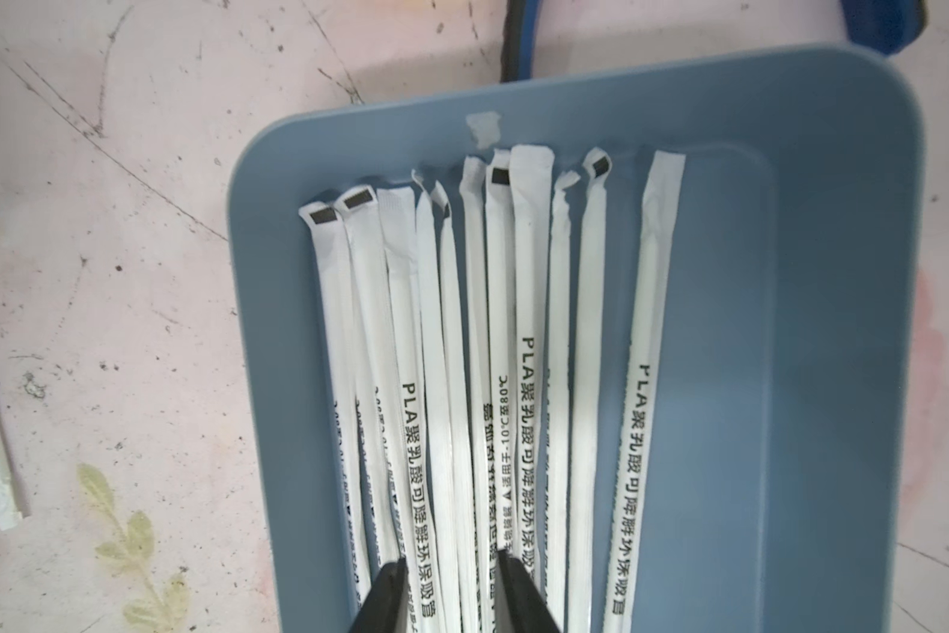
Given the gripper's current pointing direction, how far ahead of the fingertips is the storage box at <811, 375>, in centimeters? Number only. 5
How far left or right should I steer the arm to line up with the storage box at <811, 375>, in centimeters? right 12
